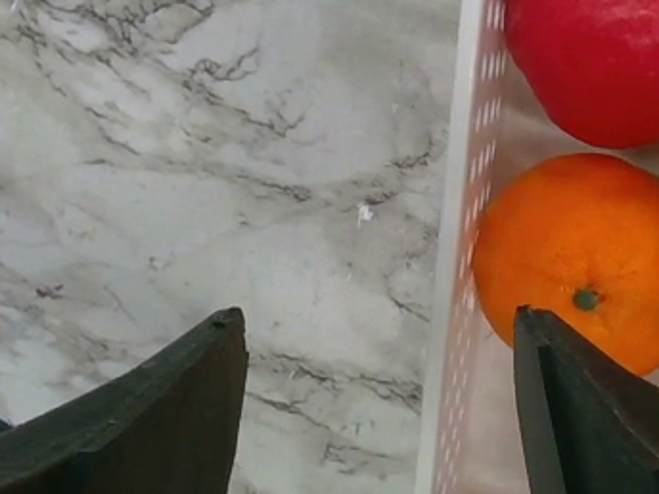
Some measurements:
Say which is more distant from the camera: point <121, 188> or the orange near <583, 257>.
Point <121, 188> is more distant.
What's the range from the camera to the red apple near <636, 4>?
It's roughly 18.6 cm from the lens.
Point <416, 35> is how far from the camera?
Somewhere near 27.9 cm.
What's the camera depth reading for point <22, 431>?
Its depth is about 9.4 cm.
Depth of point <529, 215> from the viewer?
22.4 cm, roughly.
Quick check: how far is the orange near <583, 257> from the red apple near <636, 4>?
Just about 7.2 cm.
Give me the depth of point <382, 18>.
About 28.1 cm.
